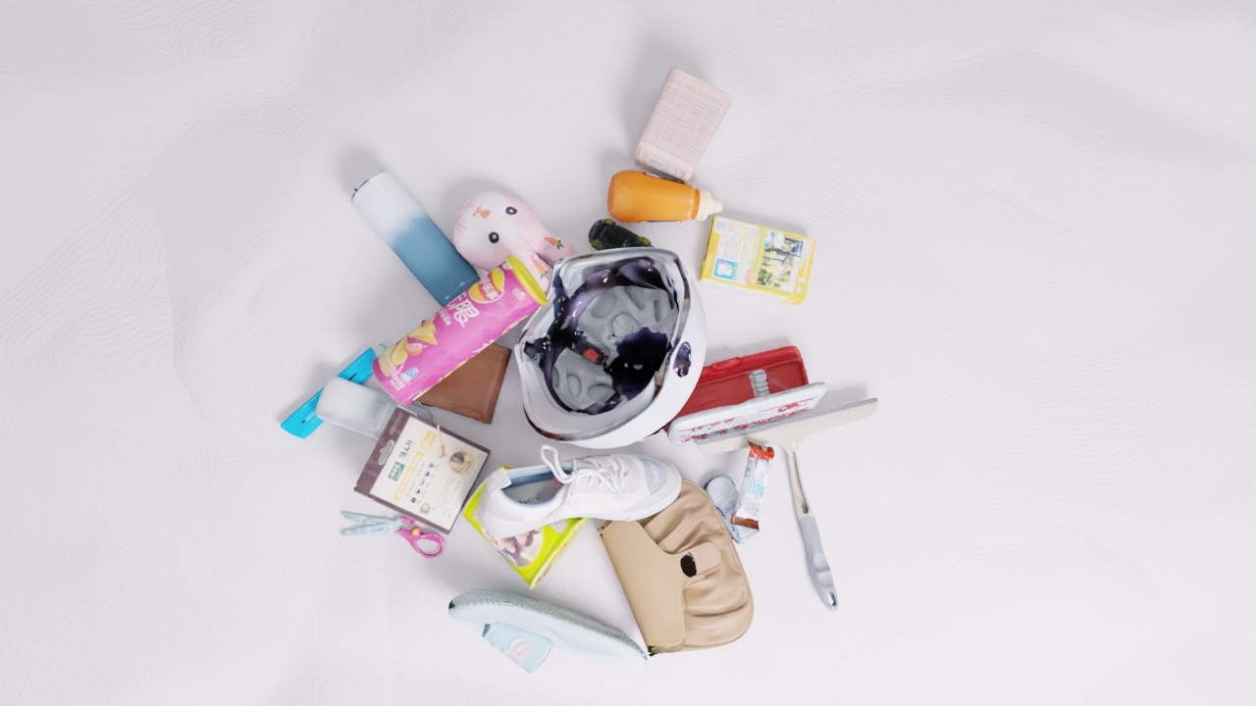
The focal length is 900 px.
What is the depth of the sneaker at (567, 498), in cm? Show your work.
Opposite edges: (477, 510), (683, 481)
Real size across the view: about 23.5 cm
Size in the image = sqrt((683 - 477)^2 + (510 - 481)^2) = 208 px
Depth = focal length * real size / size in the image = 900 * 23.5 / 208 = 101.7 cm
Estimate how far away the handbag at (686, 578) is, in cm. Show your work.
Opposite edges: (682, 481), (745, 633)
Real size across the view: about 19.8 cm
Size in the image = sqrt((745 - 682)^2 + (633 - 481)^2) = 165 px
Depth = focal length * real size / size in the image = 900 * 19.8 / 165 = 108.0 cm
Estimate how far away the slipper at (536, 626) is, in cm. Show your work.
Opposite edges: (448, 603), (636, 670)
Real size across the view: about 23.5 cm
Size in the image = sqrt((636 - 448)^2 + (670 - 603)^2) = 200 px
Depth = focal length * real size / size in the image = 900 * 23.5 / 200 = 105.8 cm
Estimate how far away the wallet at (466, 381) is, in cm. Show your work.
Opposite edges: (497, 342), (474, 420)
Real size across the view: about 10.1 cm
Size in the image = sqrt((497 - 474)^2 + (420 - 342)^2) = 81 px
Depth = focal length * real size / size in the image = 900 * 10.1 / 81 = 112.2 cm
